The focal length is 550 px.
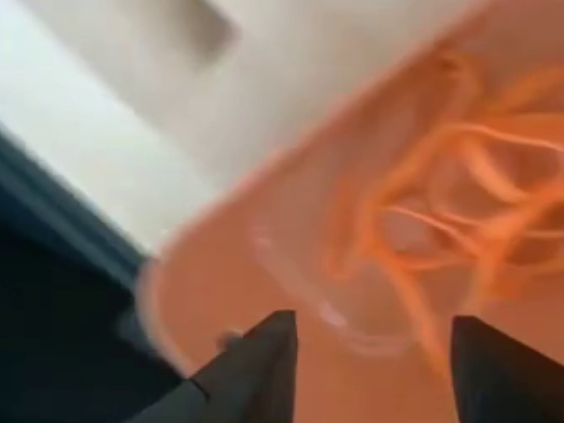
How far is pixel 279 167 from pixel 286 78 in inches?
1.12

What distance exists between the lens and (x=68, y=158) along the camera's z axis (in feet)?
0.69

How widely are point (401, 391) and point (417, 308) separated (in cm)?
2.9

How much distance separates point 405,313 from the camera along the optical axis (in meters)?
0.19

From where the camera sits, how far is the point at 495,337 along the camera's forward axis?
0.09 m

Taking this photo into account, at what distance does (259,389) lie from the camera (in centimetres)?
7.0

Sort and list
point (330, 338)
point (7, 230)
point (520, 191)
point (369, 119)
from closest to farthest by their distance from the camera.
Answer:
1. point (520, 191)
2. point (369, 119)
3. point (330, 338)
4. point (7, 230)

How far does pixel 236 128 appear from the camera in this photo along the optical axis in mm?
188

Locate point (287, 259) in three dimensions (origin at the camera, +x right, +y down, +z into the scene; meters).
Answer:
(0.003, 0.017, 0.199)

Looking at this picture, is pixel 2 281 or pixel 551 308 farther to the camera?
pixel 2 281

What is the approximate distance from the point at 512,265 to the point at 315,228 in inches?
2.61

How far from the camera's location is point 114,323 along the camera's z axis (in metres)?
0.24

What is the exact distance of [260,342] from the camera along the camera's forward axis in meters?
0.09

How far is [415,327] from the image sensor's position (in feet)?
0.63

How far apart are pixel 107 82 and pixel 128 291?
0.09 metres

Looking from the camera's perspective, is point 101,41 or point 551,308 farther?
point 101,41

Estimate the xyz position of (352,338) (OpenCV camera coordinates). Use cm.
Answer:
(2.7, 4.8, 20.3)

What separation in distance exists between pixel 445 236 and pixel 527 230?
25 mm

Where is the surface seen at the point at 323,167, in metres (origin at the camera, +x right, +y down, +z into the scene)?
(0.014, -0.014, 0.182)

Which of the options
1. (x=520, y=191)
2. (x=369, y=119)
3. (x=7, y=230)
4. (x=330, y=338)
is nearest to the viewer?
(x=520, y=191)

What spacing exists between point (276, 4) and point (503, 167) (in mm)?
82

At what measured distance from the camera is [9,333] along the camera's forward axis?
0.26 meters
